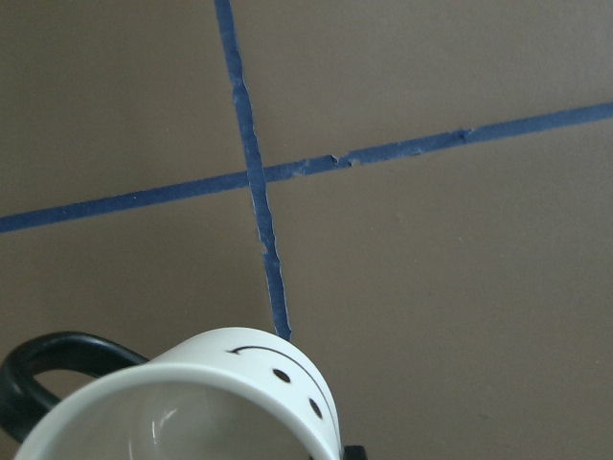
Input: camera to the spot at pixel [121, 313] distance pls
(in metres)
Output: ~0.267 metres.
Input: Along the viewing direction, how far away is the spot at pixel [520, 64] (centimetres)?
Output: ~27.0 centimetres.
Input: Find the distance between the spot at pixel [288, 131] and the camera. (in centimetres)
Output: ~27.1 centimetres.
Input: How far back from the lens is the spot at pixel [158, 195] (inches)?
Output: ~10.6 inches.
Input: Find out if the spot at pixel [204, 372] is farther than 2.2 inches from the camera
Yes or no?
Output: Yes.
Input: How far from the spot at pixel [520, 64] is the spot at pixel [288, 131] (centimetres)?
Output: ~14.7 centimetres.
